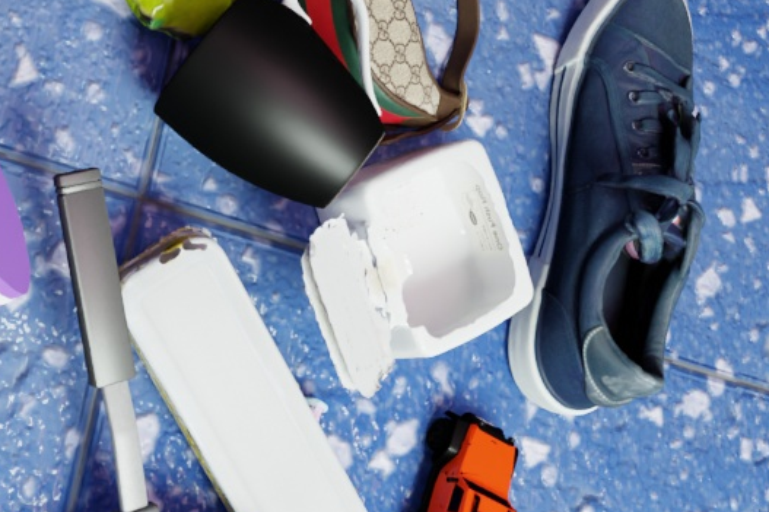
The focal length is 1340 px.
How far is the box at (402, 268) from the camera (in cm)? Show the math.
Endpoints: (310, 303), (513, 225)
Physical size ≈ 11.8 cm
Size in the image = √((513 - 310)² + (303 - 225)²) = 217 px
Distance = focal length · physical size / size in the image = 1340 · 11.8 / 217 = 72.9 cm
